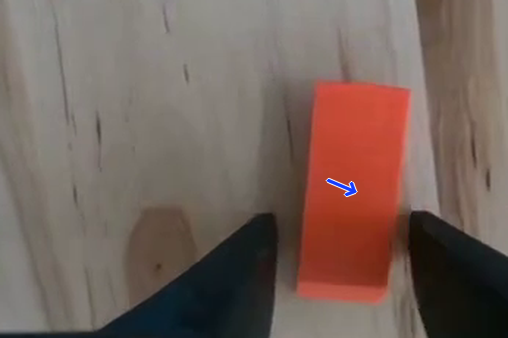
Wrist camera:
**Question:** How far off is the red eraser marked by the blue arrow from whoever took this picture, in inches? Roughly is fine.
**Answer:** 4

